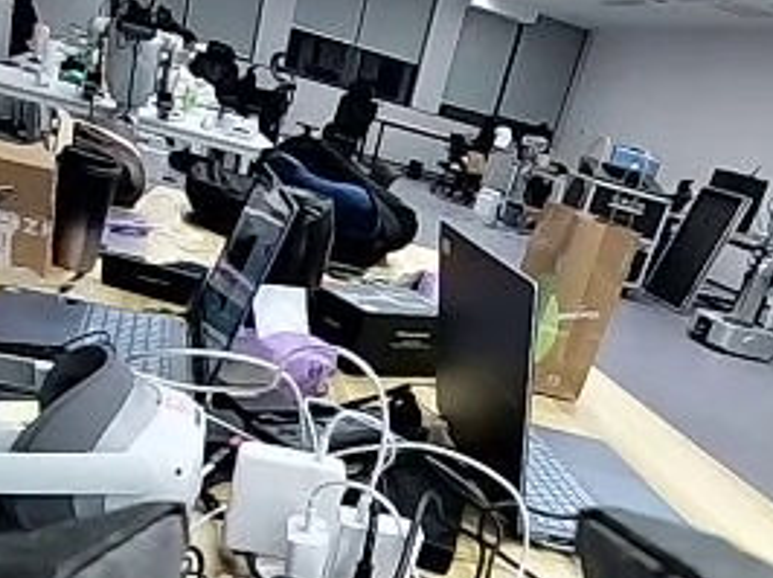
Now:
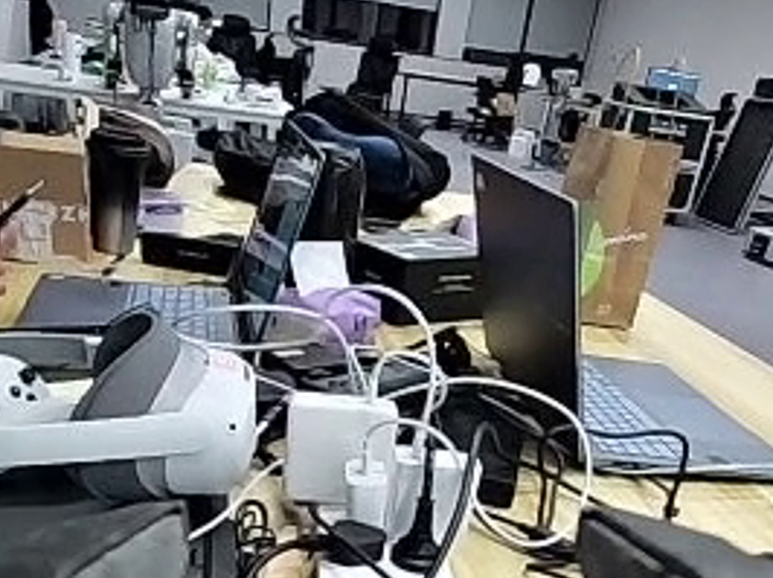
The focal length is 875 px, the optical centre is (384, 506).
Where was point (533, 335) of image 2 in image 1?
[483, 402]
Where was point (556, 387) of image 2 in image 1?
[502, 458]
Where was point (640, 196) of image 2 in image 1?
[597, 275]
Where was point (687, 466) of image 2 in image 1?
hidden
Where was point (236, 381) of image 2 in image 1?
[186, 425]
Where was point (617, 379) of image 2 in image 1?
[560, 452]
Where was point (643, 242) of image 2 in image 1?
[596, 320]
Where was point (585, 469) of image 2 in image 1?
[522, 541]
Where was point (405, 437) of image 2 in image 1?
[350, 499]
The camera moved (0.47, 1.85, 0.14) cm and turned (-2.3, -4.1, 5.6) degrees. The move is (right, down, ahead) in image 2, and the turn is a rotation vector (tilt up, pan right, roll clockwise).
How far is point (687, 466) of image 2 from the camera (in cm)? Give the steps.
Same point in image 1: hidden, so can't triangulate
Estimated depth ≈ 86.2 cm
